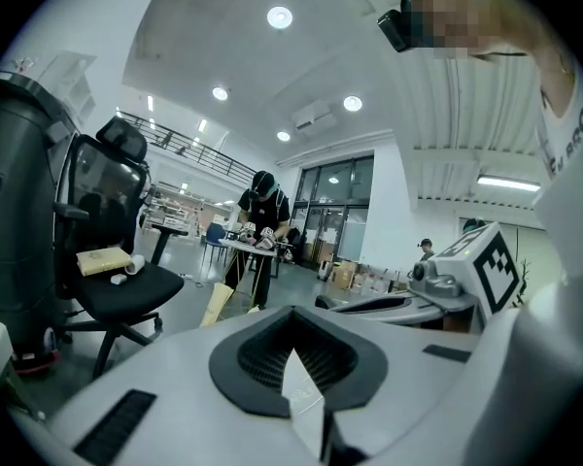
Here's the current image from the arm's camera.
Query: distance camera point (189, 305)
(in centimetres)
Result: Depth: 101.8 centimetres.
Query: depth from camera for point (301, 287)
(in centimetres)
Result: Somewhere near 248.5 centimetres.
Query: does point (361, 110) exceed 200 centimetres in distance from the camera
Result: Yes.
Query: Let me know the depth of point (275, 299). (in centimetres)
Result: Looks like 173.6 centimetres.
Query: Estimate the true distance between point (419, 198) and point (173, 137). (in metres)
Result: Somewhere around 7.009 metres.
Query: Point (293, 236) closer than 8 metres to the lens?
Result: Yes.
